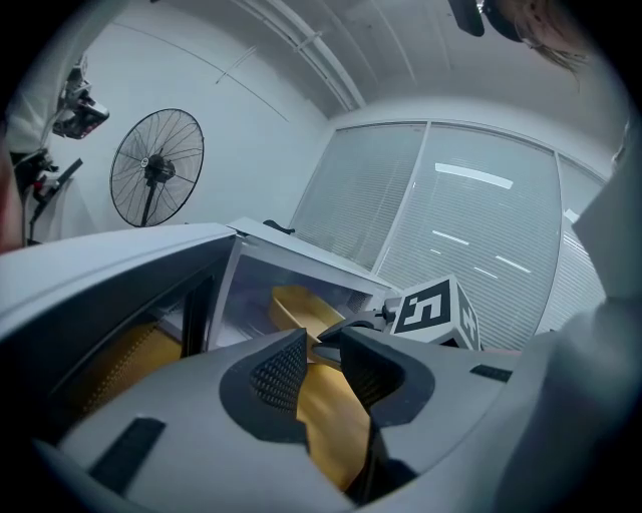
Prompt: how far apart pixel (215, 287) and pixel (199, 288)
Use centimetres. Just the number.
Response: 3.0

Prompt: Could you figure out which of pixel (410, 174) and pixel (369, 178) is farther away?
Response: pixel (369, 178)

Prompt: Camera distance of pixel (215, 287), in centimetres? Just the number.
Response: 15.7

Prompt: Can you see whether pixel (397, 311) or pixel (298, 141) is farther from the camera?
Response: pixel (298, 141)

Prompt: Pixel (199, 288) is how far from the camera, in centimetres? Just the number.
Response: 12.7

